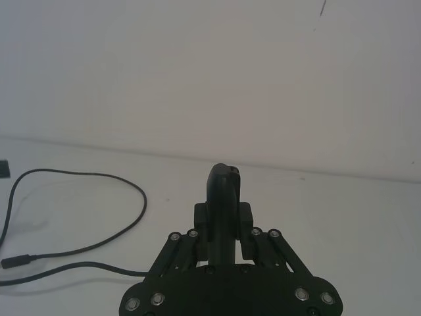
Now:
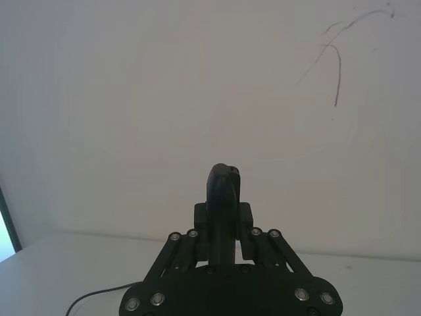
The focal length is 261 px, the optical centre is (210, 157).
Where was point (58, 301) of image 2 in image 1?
[1, 192]
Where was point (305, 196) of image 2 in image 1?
[274, 109]
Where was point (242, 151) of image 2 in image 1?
[218, 54]
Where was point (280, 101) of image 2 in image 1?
[266, 0]
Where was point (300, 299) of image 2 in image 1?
on the gripper
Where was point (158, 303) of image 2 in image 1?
on the gripper
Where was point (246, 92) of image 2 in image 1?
out of view
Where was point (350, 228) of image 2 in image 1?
[309, 144]
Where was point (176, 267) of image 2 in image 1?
on the gripper
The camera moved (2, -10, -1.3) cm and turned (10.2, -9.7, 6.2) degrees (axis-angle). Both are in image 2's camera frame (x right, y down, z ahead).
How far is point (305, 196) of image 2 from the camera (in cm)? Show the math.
In image 1: (274, 109)
Lens distortion: small
With the camera's turn undone = (274, 109) rotated by (-10.2, 9.7, -6.2) degrees = (318, 145)
Disparity in y = 145 - 196 = -51 px
Pixels from centre = 145 - 157 = -12 px
Depth = (focal length * move down - pixels from centre * move ahead) / disparity = (261 * (-10) - (-12) * (-1.3)) / (-51) = (-2610 - 15.6) / (-51) = -2625.6 / (-51) = 51.5 cm
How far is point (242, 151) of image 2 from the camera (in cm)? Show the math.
In image 1: (218, 54)
Lens distortion: small
With the camera's turn undone = (218, 54) rotated by (-10.2, 9.7, -6.2) degrees = (253, 101)
Disparity in y = 101 - 151 = -50 px
Pixels from centre = 101 - 157 = -56 px
Depth = (focal length * move down - pixels from centre * move ahead) / disparity = (261 * (-10) - (-56) * (-1.3)) / (-50) = (-2610 - 72.8) / (-50) = -2682.8 / (-50) = 53.7 cm
